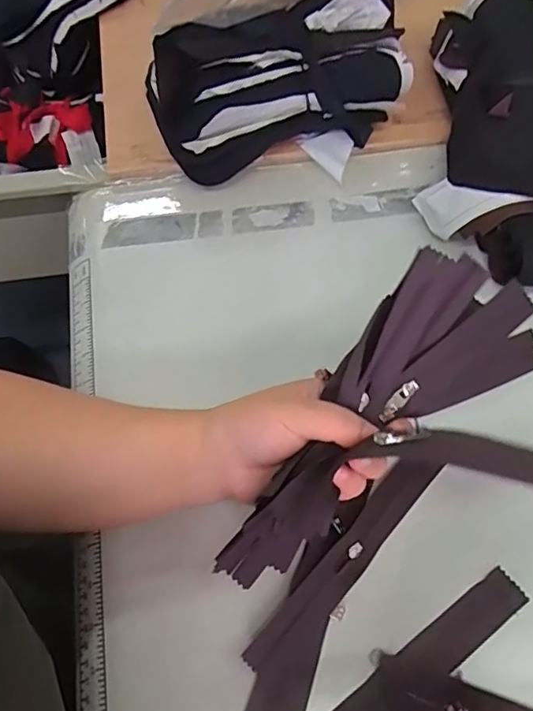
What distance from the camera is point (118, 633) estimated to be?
329 millimetres

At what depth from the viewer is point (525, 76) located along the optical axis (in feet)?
1.61

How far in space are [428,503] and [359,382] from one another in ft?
0.39

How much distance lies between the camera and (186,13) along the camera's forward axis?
1.511ft

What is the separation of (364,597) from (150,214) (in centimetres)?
36.5

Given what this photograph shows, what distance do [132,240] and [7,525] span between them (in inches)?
10.48

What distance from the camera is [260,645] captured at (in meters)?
0.32

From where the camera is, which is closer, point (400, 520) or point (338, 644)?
point (338, 644)

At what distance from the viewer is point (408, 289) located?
0.31m

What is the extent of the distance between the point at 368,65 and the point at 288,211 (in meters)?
0.14

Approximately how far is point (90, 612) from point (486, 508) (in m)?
0.28

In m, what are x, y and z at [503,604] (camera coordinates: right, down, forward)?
(0.148, 0.158, 0.347)

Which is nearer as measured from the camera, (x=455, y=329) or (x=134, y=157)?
(x=455, y=329)

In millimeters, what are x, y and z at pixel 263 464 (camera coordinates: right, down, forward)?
(-3, 67, 326)

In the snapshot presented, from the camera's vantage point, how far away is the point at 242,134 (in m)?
0.49

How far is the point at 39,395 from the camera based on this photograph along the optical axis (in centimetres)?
34.5

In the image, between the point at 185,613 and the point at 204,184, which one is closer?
the point at 185,613

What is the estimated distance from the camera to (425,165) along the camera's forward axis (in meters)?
0.54

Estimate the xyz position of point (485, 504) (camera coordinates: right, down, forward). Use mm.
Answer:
(148, 103, 378)

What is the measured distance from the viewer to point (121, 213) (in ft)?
1.63

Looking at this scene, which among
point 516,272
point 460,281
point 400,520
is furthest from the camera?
point 516,272

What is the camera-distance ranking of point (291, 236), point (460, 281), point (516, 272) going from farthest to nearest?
point (291, 236) > point (516, 272) > point (460, 281)

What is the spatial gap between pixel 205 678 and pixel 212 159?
41.2 centimetres
